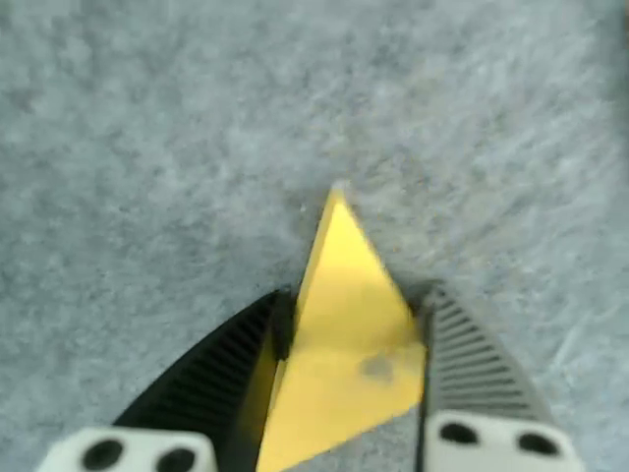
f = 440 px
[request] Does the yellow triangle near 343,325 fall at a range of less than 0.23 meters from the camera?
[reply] Yes.
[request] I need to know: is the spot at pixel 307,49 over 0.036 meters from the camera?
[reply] Yes.
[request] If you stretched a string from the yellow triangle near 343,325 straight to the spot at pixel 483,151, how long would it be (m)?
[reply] Around 0.053 meters.
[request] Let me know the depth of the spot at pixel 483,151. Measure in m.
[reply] About 0.096 meters from the camera.
